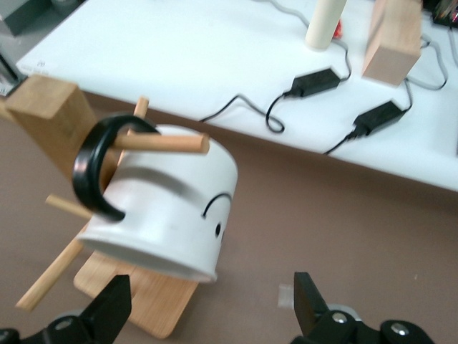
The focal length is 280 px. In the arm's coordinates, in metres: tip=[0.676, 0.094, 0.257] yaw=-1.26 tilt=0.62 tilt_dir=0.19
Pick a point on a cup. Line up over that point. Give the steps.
Cup: at (172, 208)
Spot straight below the gripper: (213, 282)
Gap right in the picture ≈ -0.025 m
Gap up in the picture ≈ 0.035 m
Picture right, in the arm's axes = (cos(yaw), sin(yaw)) = (cos(-1.26), sin(-1.26)) = (0.306, -0.952)
Picture up, in the arm's axes = (-sin(yaw), cos(yaw)) = (0.952, 0.306)
Move = gap right · picture right + gap up · picture up = -0.025 · (0.306, -0.952) + 0.035 · (0.952, 0.306) = (0.026, 0.035) m
Target = tip + move = (0.676, 0.094) + (0.026, 0.035) = (0.702, 0.129) m
Length of the move = √(0.026² + 0.035²) = 0.044 m
Lined up already (within 0.02 m)? 0.044 ≥ 0.02, so no
